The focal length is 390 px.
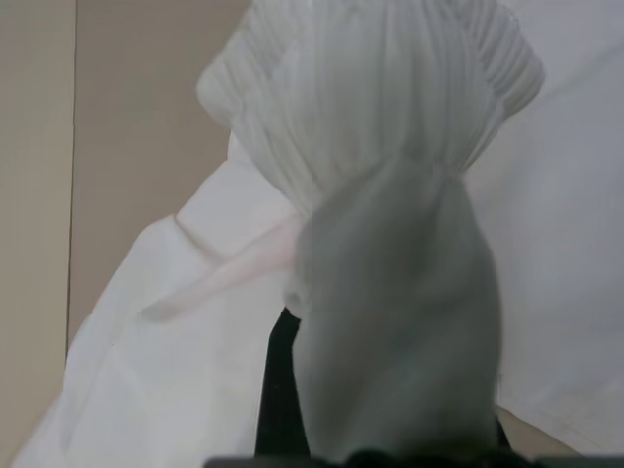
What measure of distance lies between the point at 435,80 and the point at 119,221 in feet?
0.665

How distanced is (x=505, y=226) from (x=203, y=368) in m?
0.128

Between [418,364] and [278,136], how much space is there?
0.083 m

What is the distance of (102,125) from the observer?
28.1cm

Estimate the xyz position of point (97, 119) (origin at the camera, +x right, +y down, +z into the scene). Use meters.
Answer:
(-0.158, -0.087, 0.286)

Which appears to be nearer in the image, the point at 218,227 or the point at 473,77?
the point at 473,77

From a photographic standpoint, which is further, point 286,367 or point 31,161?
point 31,161

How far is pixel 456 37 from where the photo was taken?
0.117 m

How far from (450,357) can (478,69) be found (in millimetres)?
90

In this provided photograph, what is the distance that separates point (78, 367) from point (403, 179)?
170 mm

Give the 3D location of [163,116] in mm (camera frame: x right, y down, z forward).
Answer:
(-96, -79, 255)

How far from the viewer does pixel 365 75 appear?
4.54 inches

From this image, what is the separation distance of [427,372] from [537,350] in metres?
0.084

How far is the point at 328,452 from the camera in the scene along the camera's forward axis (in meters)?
0.066

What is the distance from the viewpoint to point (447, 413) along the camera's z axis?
6.2cm

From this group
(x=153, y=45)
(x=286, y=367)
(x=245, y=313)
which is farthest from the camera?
(x=153, y=45)

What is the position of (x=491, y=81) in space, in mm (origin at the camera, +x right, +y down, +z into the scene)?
(59, -50, 123)

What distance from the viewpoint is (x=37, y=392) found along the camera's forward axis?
0.220m

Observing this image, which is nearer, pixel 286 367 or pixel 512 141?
pixel 286 367

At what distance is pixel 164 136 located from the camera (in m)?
0.248

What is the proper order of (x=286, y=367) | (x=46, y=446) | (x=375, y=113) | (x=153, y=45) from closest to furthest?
(x=286, y=367) → (x=375, y=113) → (x=46, y=446) → (x=153, y=45)

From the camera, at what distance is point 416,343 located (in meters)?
0.075

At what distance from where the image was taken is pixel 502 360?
0.133 meters
